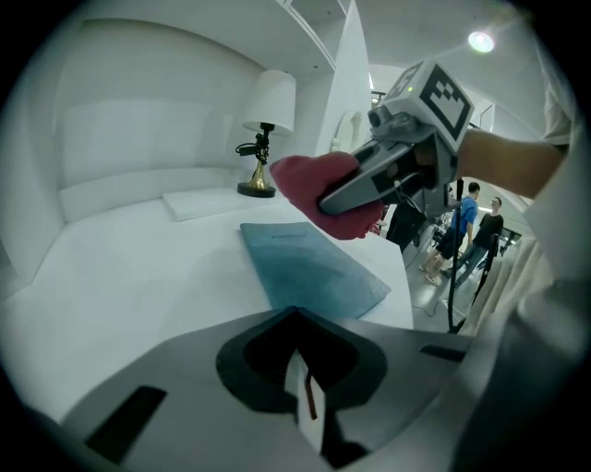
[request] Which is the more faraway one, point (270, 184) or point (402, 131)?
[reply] point (270, 184)
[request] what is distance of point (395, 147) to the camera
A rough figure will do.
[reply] 9 cm
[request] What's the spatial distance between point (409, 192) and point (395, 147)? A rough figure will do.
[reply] 6 cm
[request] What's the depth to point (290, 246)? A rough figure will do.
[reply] 21 cm
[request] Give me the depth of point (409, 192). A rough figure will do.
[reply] 13 cm
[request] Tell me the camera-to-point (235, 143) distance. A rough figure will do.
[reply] 44 cm
